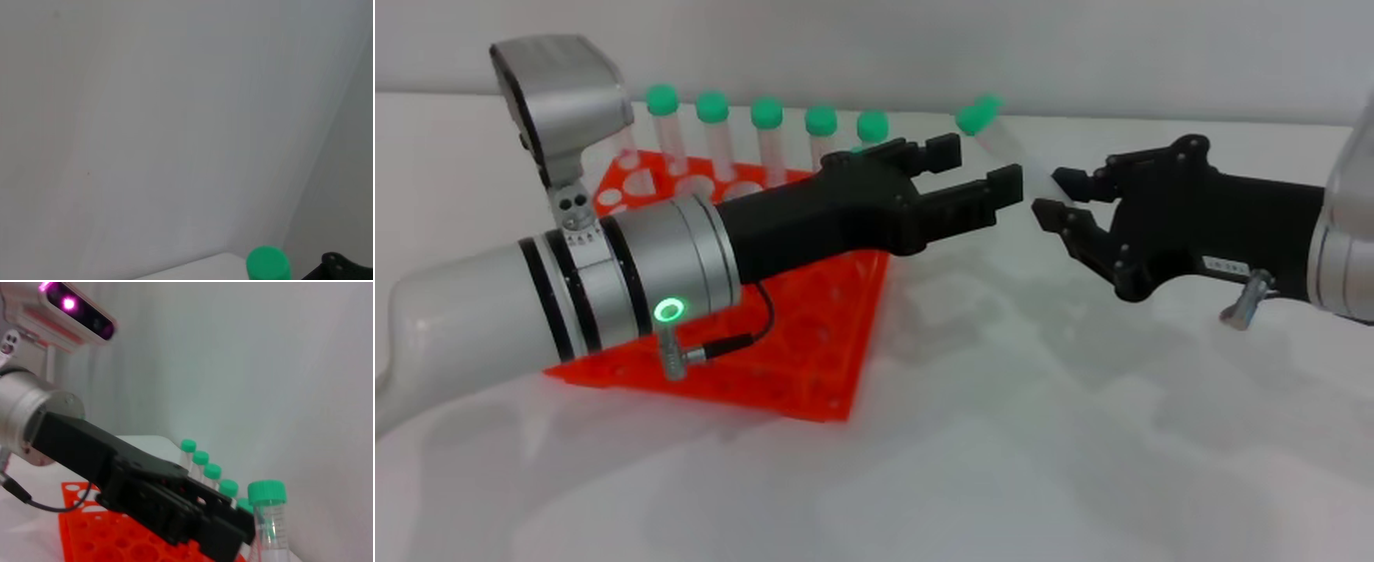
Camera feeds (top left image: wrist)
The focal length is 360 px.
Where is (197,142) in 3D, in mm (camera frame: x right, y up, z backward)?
(17, -4, -543)

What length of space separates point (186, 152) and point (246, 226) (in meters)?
0.324

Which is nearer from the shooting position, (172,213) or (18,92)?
(18,92)

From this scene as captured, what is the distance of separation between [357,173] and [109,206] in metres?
0.667

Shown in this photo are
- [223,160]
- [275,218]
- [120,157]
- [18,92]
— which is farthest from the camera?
[275,218]

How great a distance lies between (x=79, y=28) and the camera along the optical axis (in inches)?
13.49

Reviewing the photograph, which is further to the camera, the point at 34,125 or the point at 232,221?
the point at 232,221

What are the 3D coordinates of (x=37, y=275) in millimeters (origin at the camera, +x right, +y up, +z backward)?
(-164, -150, -402)

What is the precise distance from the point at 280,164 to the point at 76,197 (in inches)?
19.86

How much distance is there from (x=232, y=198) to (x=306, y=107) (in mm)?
261

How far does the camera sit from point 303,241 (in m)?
0.945

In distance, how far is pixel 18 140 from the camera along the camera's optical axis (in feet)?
1.092

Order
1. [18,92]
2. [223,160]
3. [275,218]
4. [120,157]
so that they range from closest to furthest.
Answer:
[18,92]
[120,157]
[223,160]
[275,218]

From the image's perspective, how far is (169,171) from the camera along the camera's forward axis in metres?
0.518

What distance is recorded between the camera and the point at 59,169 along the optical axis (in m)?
0.378

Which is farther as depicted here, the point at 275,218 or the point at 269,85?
the point at 275,218

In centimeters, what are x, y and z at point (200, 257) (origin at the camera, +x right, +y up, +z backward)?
(2.7, -22.3, -68.6)

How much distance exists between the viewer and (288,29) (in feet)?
1.998

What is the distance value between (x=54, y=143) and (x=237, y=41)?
0.298 meters

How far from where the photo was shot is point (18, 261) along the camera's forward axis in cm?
37.6

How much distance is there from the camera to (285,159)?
0.801 m

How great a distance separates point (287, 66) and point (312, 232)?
0.484m

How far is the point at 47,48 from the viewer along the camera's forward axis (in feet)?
1.069
